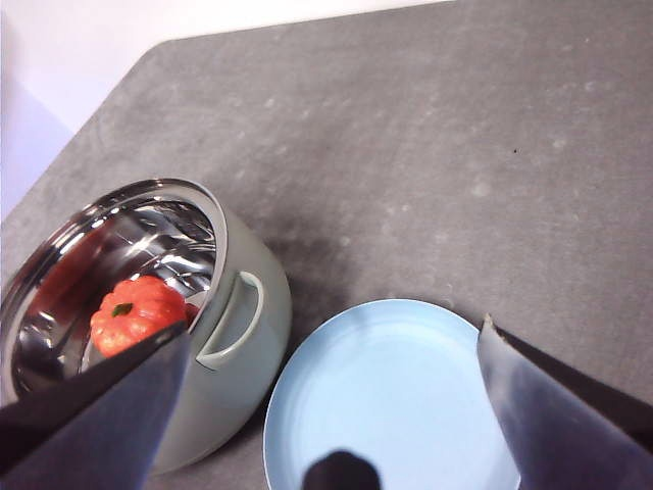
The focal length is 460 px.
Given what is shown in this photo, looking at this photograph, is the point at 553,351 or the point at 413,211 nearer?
the point at 553,351

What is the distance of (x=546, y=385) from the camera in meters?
0.098

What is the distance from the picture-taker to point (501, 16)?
1.948 feet

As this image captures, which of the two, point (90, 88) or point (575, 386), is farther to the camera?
point (90, 88)

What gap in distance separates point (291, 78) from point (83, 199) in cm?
38.1

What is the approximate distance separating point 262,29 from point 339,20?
0.543 feet

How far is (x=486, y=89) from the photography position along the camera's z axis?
532 millimetres

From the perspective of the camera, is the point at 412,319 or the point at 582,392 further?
the point at 412,319

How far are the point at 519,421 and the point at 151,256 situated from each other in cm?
44.4

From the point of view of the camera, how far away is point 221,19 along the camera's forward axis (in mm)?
871

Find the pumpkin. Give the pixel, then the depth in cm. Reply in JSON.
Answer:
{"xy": [136, 313], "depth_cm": 39.0}

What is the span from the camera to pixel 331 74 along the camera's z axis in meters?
0.670

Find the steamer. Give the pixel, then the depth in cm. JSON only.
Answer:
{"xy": [219, 338], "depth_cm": 33.2}

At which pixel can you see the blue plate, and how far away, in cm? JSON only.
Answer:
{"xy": [393, 392], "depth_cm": 37.9}

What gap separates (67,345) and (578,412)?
1.517 ft

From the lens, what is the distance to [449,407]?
13.99 inches

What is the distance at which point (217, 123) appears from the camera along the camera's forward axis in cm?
71.4

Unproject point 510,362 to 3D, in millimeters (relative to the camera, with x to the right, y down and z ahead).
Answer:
(42, 29, 111)

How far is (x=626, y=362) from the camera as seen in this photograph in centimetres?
32.9

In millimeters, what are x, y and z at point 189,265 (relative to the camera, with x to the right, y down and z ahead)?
(-156, 24, 494)
